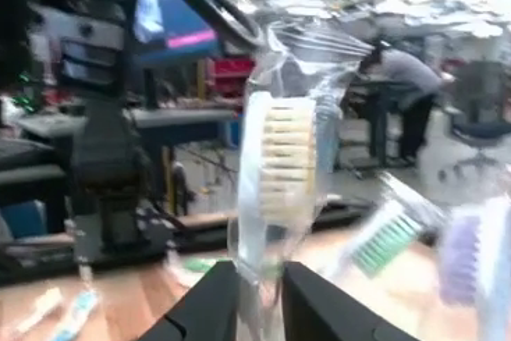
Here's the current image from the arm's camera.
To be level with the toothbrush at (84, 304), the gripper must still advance 29.9 cm.
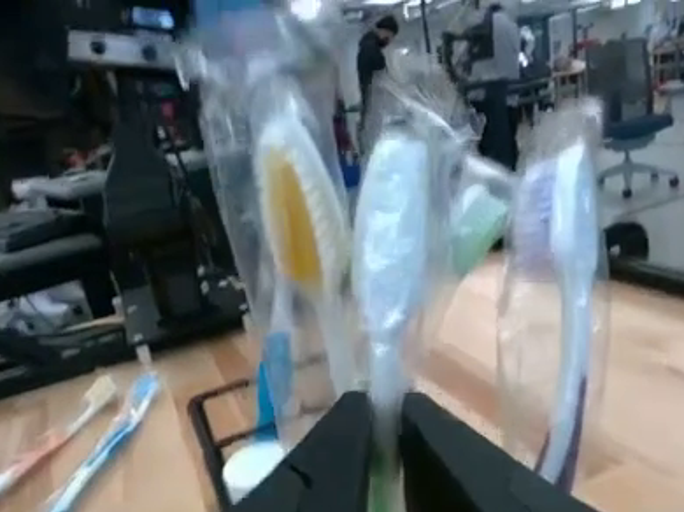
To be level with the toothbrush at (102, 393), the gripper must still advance 32.4 cm.
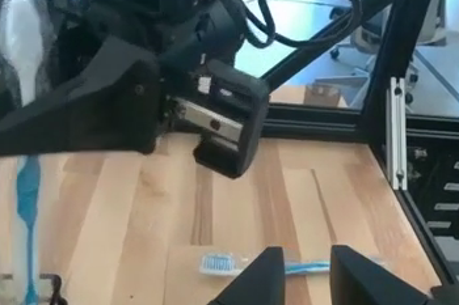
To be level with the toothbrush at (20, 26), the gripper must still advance 9.0 cm.
